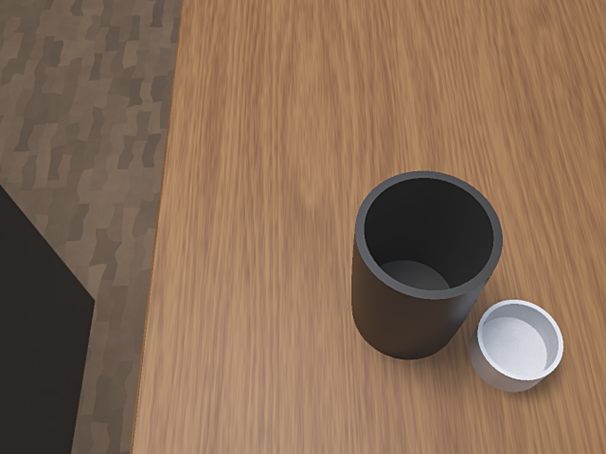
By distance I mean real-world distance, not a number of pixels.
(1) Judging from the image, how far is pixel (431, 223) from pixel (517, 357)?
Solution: 9.3 cm
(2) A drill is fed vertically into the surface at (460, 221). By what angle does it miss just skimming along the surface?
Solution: 0°
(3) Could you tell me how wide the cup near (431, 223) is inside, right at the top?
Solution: 6.1 cm
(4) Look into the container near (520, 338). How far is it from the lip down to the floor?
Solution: 2.0 cm
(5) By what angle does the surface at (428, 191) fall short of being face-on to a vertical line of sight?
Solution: 90°
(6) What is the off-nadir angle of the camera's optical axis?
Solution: 29°
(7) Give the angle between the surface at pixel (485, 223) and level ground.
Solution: 89°
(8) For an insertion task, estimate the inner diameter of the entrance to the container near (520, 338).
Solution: 4.1 cm
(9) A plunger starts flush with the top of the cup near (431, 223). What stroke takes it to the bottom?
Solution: 9.0 cm
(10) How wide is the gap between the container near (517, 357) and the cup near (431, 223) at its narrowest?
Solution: 0.8 cm
